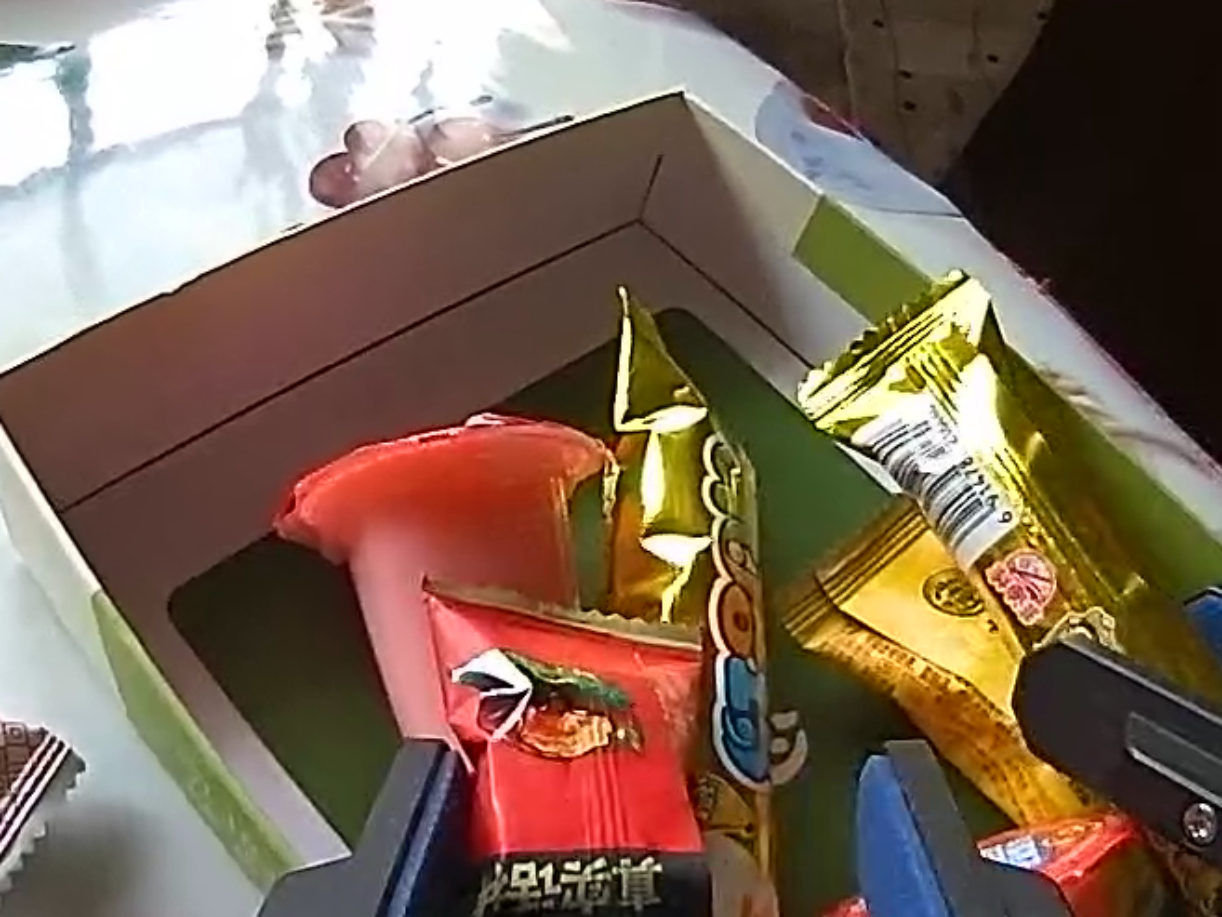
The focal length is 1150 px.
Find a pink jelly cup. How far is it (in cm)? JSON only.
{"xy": [460, 505], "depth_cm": 14.5}
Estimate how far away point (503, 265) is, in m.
0.216
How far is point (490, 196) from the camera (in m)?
0.198
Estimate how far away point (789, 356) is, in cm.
23.1
